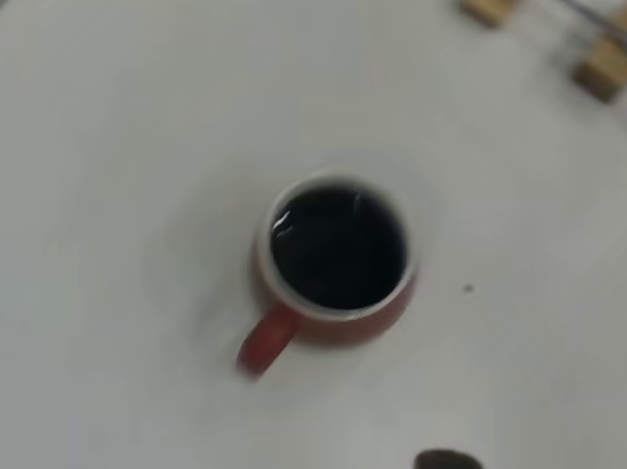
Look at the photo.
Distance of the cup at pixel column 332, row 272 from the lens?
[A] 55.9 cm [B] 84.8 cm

[A] 55.9 cm

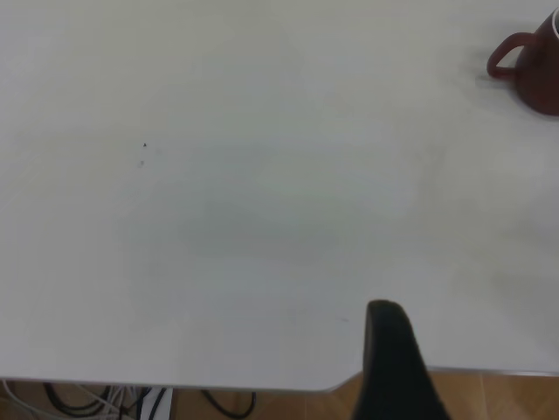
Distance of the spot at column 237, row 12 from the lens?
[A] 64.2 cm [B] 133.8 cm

[A] 64.2 cm

